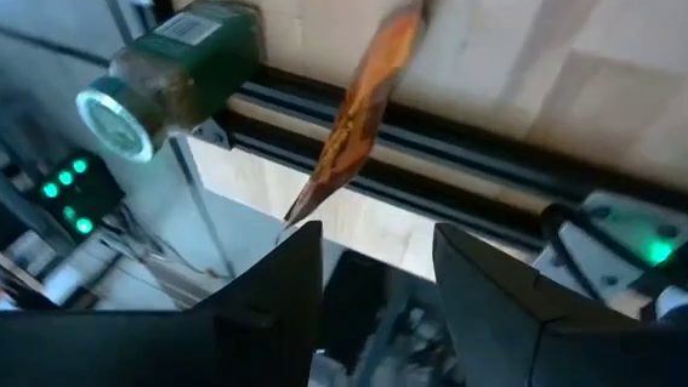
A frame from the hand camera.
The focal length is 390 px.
Q1. Before I go further, how long is the green jar, in millimetres?
A1. about 112 millimetres

Q2. check: width of the green jar < 80 millimetres? Return a boolean.
A2. true

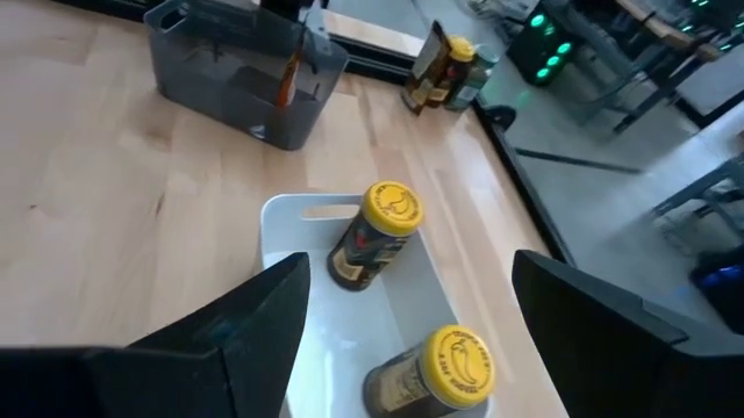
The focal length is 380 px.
Q3. check: width of the yellow-lidded jar at (388,218) < 26 millimetres? Return a boolean.
A3. false

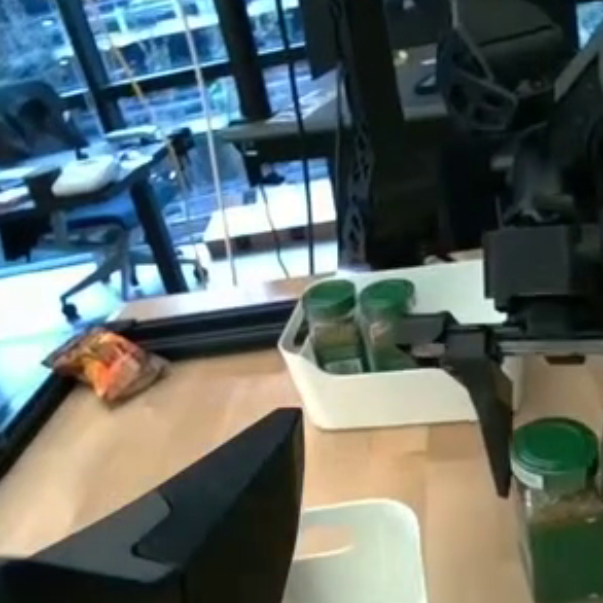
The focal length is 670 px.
Q4. check: width of the brown packet at (103,359) < 30 millimetres? Return a boolean.
A4. false

